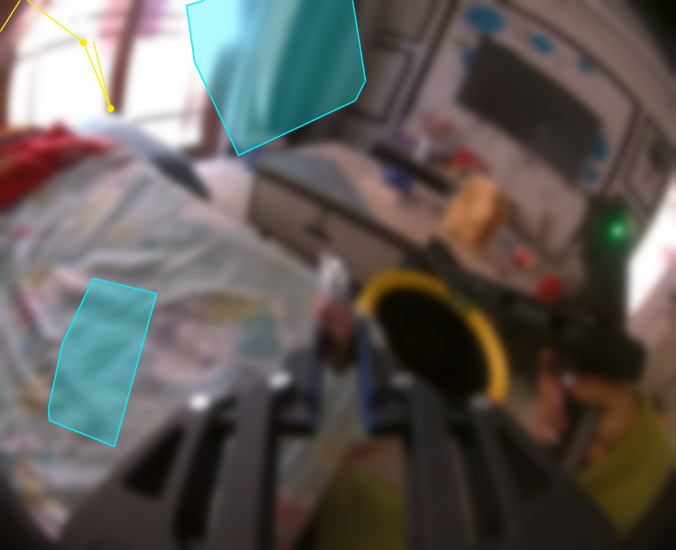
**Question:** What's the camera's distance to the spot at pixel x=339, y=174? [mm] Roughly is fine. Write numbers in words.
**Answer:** Nine hundred sixty-nine millimetres

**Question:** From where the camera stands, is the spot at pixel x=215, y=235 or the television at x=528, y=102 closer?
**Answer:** The spot at pixel x=215, y=235

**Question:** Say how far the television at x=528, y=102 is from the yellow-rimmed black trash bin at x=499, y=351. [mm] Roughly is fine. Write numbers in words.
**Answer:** Two thousand two hundred four millimetres

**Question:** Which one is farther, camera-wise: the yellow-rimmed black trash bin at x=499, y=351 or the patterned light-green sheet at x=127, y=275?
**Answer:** The yellow-rimmed black trash bin

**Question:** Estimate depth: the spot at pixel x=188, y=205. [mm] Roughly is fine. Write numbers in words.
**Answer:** Two hundred ninety-three millimetres

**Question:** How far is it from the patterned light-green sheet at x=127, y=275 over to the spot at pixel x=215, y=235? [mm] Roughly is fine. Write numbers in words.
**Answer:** One hundred eleven millimetres

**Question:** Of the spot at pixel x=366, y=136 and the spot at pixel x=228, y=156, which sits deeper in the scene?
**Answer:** The spot at pixel x=366, y=136

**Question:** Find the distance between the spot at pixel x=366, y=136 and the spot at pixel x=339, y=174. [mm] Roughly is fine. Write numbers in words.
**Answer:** One thousand five hundred seventy millimetres

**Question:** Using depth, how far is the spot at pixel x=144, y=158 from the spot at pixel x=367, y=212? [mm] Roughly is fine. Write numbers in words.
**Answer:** Six hundred thirty-two millimetres

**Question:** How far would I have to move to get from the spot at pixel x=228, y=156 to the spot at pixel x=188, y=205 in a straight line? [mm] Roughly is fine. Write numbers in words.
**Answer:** One thousand eight hundred ninety-four millimetres

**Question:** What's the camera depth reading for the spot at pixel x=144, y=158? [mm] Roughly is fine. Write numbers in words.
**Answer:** Three hundred forty-three millimetres

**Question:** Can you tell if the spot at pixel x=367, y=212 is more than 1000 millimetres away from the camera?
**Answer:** No

